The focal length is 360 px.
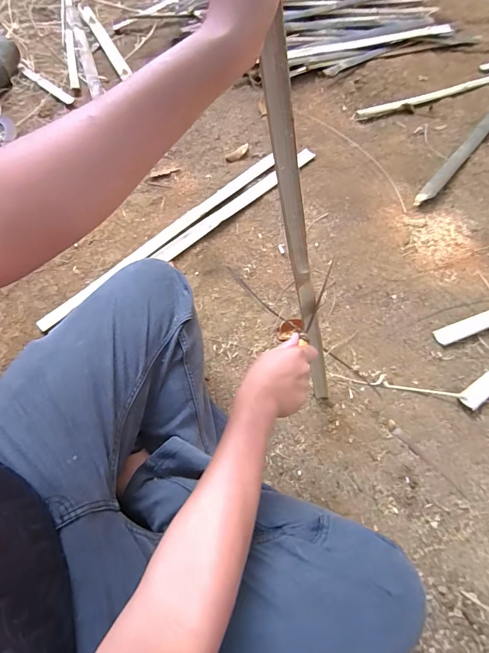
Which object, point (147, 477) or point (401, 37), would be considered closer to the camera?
point (147, 477)

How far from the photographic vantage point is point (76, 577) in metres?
0.365

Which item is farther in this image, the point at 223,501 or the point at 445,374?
the point at 445,374

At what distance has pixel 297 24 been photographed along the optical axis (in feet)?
4.548

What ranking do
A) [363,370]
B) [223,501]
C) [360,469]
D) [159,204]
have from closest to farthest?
[223,501]
[360,469]
[363,370]
[159,204]

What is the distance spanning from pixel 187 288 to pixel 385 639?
48.6 centimetres

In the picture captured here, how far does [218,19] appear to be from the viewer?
0.899 feet

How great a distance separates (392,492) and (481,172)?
97.1cm

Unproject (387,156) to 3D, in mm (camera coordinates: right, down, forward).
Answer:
(428, -521, 1146)

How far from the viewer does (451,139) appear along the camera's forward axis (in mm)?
1231

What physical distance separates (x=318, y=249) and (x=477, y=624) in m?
0.758

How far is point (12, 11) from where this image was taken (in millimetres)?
1544

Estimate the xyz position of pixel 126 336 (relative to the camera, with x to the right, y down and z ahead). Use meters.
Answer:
(-0.175, 0.015, 0.509)

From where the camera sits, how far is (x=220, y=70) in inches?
11.63

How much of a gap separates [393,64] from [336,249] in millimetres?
962

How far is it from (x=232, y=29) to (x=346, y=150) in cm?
98.1

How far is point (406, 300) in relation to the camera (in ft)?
2.852

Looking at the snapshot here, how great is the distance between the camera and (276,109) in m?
0.376

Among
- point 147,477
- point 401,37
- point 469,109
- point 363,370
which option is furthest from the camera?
point 401,37

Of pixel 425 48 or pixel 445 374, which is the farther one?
pixel 425 48

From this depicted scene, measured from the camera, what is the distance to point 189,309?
56.7 centimetres

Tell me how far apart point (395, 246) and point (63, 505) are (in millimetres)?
903

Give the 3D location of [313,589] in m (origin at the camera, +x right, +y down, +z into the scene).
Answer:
(0.067, 0.266, 0.374)
